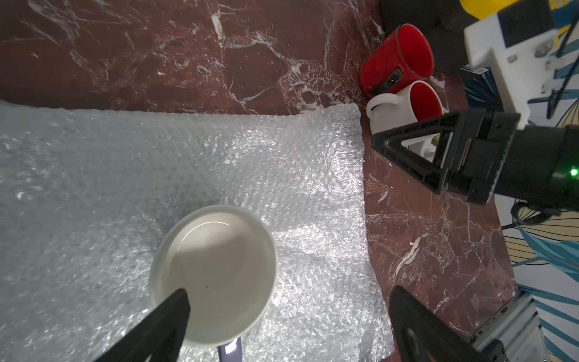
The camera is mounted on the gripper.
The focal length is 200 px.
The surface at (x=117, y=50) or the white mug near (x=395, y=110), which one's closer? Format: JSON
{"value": "surface at (x=117, y=50)"}
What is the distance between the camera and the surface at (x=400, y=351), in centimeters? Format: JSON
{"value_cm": 8.6}
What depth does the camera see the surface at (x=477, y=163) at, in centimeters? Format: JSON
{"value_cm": 15.4}
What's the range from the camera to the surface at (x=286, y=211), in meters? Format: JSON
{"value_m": 0.259}
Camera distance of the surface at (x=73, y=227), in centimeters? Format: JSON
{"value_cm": 17.2}
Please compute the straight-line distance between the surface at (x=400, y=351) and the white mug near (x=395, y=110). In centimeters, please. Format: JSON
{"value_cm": 30.6}
